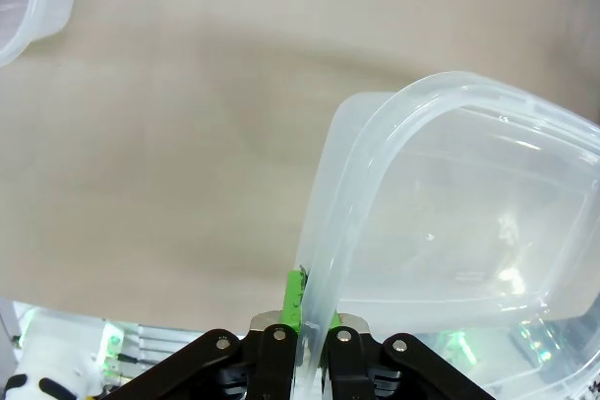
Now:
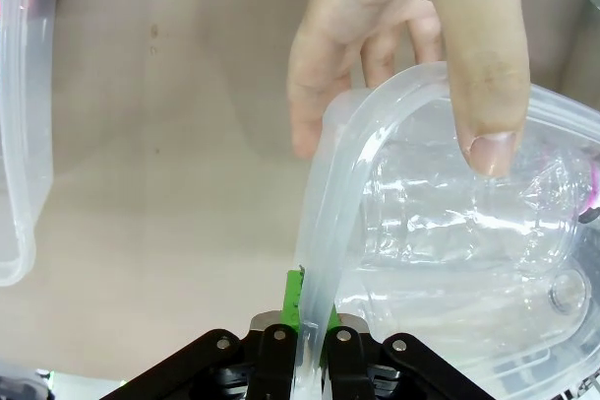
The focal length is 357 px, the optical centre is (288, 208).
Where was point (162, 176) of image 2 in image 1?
[179, 21]
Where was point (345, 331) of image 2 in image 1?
on the gripper
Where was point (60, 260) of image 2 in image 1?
[52, 126]
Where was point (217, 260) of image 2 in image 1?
[225, 125]
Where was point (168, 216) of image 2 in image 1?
[178, 66]
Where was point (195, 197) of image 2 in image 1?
[208, 45]
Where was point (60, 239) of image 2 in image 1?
[58, 98]
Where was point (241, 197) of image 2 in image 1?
[256, 48]
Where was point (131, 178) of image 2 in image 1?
[146, 23]
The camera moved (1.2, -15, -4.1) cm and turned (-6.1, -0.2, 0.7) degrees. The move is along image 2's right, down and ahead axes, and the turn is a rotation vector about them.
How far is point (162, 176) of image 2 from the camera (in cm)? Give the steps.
Same point in image 1: (179, 21)
Lens distortion: too large to triangulate
Depth by eye ≈ 27.6 cm
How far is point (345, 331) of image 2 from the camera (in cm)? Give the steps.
Same point in image 1: it moves with the camera, so can't triangulate
Depth by eye ≈ 11.1 cm
